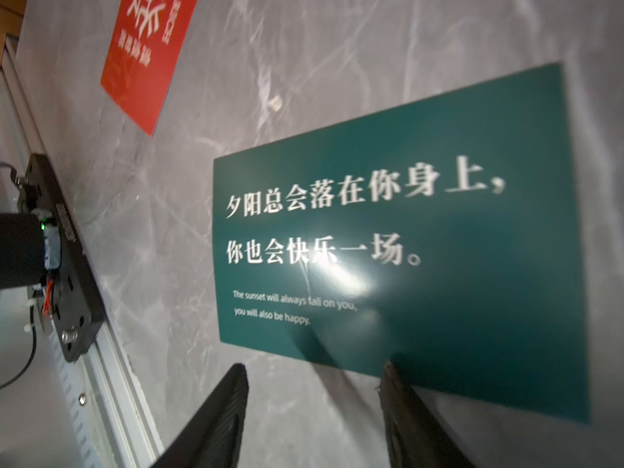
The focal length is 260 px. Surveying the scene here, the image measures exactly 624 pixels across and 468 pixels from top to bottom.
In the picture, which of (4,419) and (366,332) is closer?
(366,332)

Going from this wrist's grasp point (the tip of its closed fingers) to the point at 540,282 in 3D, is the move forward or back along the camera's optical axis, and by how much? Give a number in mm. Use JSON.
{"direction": "back", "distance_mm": 20}

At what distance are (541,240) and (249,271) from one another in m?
0.114

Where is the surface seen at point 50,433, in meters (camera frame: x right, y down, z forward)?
(-0.269, 0.191, 0.273)

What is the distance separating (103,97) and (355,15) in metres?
0.214

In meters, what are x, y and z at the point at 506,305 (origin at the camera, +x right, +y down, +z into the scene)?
(0.059, 0.020, 0.080)

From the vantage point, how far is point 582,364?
7.2 centimetres

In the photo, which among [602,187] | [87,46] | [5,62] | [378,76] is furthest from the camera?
[5,62]

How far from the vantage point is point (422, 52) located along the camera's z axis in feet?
0.296

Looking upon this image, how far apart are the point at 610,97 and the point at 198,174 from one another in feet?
0.547

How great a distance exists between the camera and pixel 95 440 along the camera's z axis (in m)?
0.219

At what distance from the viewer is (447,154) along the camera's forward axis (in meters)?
0.087

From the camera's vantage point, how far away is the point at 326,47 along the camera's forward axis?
10.9cm

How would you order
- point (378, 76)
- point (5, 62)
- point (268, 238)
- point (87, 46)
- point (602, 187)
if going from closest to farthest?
point (602, 187), point (378, 76), point (268, 238), point (87, 46), point (5, 62)

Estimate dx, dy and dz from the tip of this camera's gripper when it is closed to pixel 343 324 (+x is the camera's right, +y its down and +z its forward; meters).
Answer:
(0.012, -0.015, 0.011)

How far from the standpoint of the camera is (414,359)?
9.4 cm

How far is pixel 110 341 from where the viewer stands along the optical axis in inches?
8.35

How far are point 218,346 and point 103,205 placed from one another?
15.6 cm

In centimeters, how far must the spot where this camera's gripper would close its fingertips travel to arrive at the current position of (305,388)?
2.6

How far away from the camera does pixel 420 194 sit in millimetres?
92

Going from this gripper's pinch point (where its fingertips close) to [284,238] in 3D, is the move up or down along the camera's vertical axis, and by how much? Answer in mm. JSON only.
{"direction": "up", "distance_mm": 47}

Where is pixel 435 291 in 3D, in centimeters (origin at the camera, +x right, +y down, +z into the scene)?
(4.2, 1.8, 9.0)

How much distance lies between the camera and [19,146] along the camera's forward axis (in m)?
0.316

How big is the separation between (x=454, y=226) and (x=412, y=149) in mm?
28

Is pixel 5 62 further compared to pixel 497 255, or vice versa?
pixel 5 62

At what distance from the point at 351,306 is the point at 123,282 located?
0.595 ft

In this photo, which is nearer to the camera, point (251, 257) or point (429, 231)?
point (429, 231)
